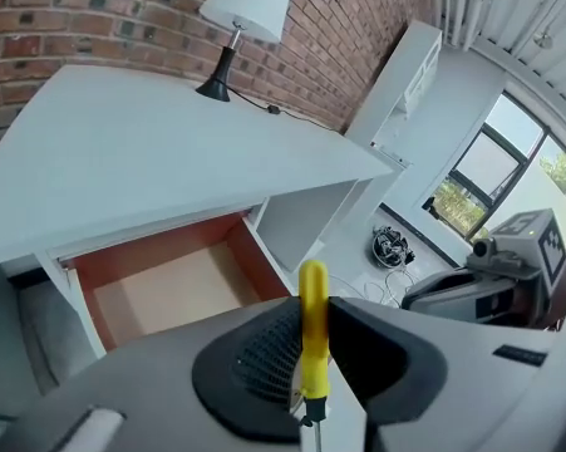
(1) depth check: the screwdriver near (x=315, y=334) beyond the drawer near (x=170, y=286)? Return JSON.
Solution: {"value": false}
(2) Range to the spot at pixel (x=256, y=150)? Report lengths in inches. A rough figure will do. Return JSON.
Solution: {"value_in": 12}
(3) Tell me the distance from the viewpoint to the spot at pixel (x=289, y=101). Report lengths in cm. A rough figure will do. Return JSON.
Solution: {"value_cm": 91}
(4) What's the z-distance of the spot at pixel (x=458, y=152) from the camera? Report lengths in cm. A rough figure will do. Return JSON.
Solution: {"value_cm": 175}
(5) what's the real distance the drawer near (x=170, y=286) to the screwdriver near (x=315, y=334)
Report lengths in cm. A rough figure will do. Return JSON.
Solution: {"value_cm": 32}
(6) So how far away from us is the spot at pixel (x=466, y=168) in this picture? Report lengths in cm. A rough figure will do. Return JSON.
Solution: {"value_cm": 190}
